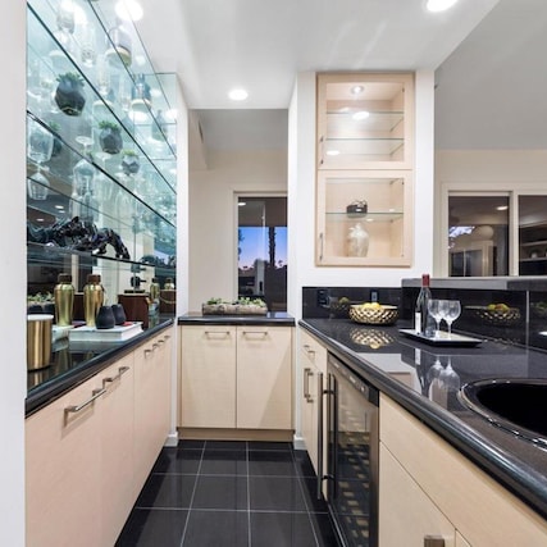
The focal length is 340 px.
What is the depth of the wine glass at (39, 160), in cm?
118.7
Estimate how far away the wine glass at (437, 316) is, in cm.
148.8
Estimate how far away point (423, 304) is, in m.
1.52
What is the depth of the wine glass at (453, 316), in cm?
144.0
